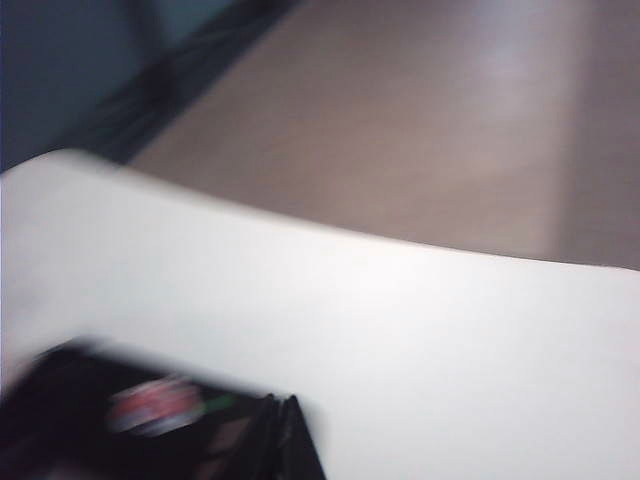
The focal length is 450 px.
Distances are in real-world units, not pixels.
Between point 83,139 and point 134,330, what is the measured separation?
159.0cm

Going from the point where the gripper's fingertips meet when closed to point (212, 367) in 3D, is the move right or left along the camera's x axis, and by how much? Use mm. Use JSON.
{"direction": "left", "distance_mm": 80}

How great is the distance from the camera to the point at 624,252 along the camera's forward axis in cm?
134.8

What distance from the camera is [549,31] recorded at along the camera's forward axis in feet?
7.320

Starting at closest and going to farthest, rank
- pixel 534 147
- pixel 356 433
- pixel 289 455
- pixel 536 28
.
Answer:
pixel 289 455
pixel 356 433
pixel 534 147
pixel 536 28

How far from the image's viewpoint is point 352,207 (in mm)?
1599

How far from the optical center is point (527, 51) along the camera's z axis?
2.129 metres

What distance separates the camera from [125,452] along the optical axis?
0.287 metres

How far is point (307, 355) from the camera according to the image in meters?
0.359

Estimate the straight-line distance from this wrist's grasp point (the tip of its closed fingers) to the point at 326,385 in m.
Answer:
0.256

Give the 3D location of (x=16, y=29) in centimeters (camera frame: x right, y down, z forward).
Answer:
(-95.4, -64.5, 139.6)

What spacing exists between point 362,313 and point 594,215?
1.355 metres

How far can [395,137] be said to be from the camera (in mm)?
1827

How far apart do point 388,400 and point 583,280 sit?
0.646 ft

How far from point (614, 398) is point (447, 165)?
1446 millimetres

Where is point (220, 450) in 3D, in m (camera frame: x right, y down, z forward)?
(-0.065, 0.132, 0.284)

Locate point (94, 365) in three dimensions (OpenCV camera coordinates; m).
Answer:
(-0.166, 0.091, 0.329)

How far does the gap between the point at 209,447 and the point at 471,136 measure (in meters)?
1.704

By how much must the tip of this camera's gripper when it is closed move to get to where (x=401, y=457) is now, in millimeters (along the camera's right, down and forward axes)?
(59, 108, 206)

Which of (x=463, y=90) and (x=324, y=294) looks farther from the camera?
(x=463, y=90)

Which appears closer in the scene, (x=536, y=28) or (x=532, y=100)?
(x=532, y=100)

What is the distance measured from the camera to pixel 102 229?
0.472 metres

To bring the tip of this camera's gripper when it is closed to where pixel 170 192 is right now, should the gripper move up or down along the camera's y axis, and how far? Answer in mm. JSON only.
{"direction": "up", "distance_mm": 88}

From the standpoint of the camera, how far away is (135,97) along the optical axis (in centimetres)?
191.3

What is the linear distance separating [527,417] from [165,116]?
2.061 meters

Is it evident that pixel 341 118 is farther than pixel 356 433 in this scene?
Yes

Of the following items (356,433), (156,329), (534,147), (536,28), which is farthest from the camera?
(536,28)
